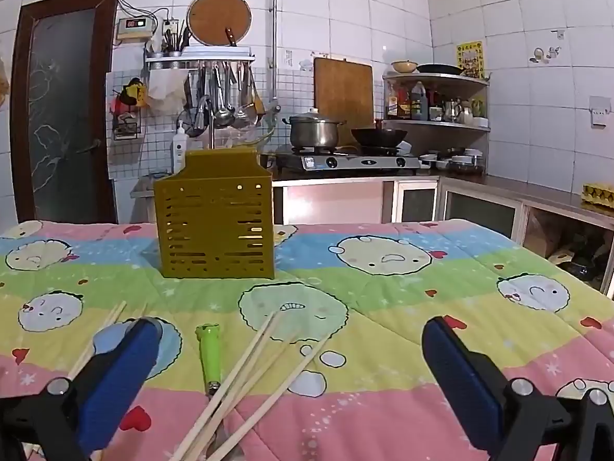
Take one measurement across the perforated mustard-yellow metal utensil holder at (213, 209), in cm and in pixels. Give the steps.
Real span ~ 15.0 cm
Opposite edges: (156, 216), (272, 212)
Span in the image = sqrt((272 - 156)**2 + (216 - 212)**2) = 116 px
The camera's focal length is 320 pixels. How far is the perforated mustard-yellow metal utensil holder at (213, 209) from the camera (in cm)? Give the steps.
Distance = focal length * real span / span in the image = 320 * 15.0 / 116 = 41.4 cm
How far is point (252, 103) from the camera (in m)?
1.661
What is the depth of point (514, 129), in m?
1.591
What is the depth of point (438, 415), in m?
0.174
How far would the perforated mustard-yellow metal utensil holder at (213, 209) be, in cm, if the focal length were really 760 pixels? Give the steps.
Distance = focal length * real span / span in the image = 760 * 15.0 / 116 = 98.3 cm
